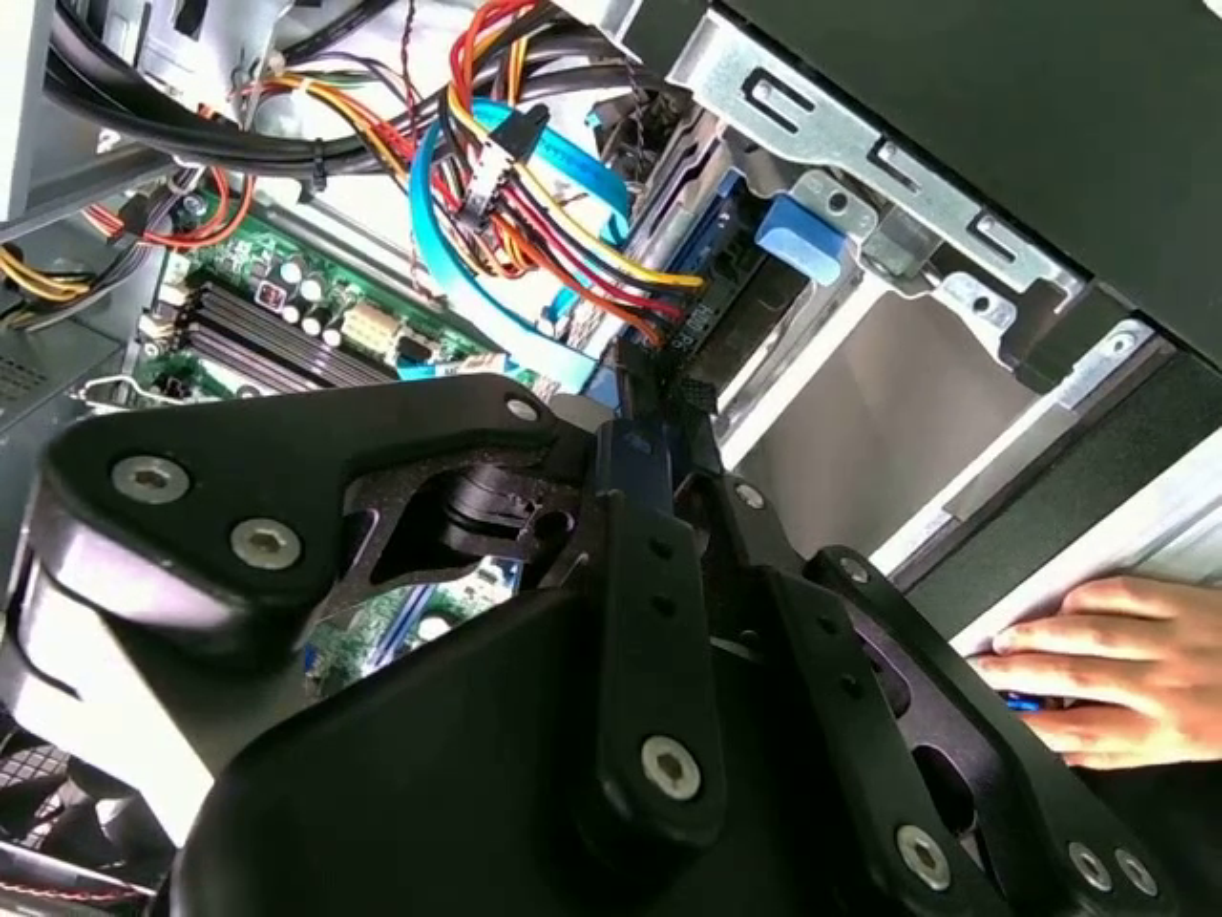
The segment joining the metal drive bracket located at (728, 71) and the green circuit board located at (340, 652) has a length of 15 inches.
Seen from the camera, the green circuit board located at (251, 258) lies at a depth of 12 inches.
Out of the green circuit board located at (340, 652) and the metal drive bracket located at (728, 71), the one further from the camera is the green circuit board.
